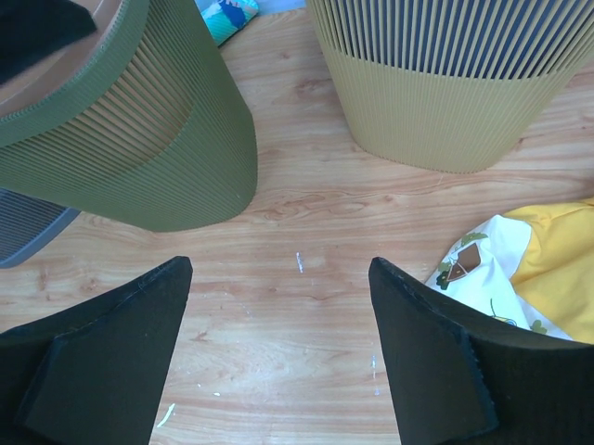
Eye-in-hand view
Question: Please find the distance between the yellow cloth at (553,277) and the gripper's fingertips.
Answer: 31.5 cm

